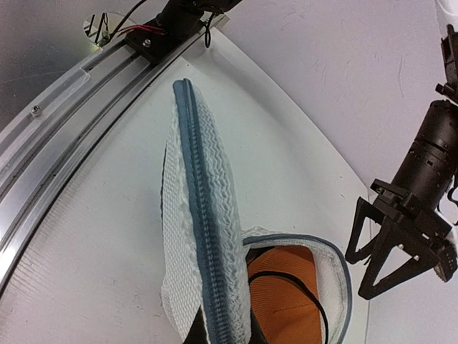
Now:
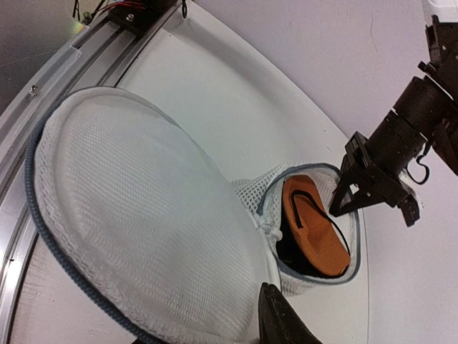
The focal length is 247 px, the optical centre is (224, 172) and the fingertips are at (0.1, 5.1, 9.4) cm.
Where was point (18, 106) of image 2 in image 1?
[19, 125]
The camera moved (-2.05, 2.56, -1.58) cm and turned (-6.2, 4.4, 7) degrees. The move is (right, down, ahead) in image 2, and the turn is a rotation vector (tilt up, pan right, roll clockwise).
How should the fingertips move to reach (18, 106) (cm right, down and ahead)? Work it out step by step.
In image 1: (19, 125)
Lens distortion: too large to triangulate
Depth by eye ≈ 18.5 cm
Right of the camera ≈ -21.1 cm
Down from the camera ≈ -6.8 cm
Offset = (right, down, depth) - fingertips = (-21.1, -6.8, 18.5) - (0.1, 5.1, 9.4) = (-21.2, -11.9, 9.1) cm
Between the fingers? no
